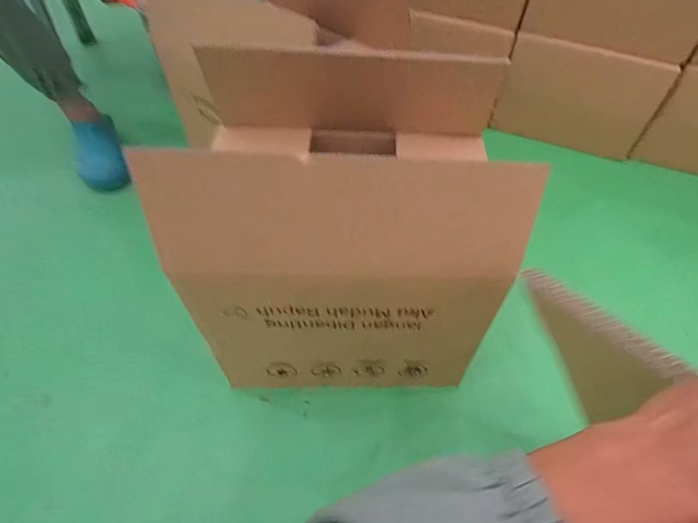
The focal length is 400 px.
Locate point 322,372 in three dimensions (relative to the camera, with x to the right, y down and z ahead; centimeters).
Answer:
(-3.7, 16.2, 59.6)

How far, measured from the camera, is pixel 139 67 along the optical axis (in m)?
1.483

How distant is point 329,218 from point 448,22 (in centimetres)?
74.6

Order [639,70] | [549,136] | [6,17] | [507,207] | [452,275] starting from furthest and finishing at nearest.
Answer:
1. [549,136]
2. [639,70]
3. [6,17]
4. [452,275]
5. [507,207]

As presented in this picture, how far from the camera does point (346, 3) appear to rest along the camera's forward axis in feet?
2.823

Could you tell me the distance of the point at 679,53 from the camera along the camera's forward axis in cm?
77.9

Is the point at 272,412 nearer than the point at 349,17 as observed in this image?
Yes

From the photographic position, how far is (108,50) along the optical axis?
136.0 centimetres

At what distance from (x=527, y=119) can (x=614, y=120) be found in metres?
0.204

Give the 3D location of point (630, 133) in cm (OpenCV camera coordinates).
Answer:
(70.4, -32.0, 94.1)

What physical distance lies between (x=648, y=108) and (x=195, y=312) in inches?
41.46

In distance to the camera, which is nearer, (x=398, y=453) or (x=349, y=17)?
(x=398, y=453)

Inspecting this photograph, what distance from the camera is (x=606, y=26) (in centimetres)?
78.8

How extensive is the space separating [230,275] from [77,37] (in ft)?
4.025

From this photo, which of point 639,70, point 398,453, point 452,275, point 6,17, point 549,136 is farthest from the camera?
point 549,136

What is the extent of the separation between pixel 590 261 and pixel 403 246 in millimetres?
591

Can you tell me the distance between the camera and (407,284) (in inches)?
17.23

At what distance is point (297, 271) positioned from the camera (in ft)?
1.440

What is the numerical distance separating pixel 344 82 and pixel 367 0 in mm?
489

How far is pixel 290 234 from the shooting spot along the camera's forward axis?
41.4 cm

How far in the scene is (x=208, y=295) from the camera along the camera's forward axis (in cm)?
45.6

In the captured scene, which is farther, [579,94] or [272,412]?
[579,94]

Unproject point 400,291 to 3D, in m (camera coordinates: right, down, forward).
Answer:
(0.058, 0.033, 0.444)
